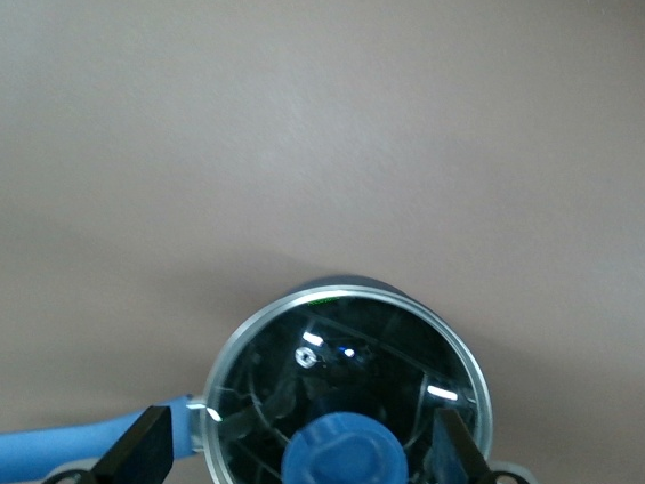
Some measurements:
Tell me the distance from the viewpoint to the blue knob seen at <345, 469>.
0.215 m
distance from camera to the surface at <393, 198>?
0.336 m
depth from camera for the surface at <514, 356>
0.339 m
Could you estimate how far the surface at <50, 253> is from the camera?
0.350 m
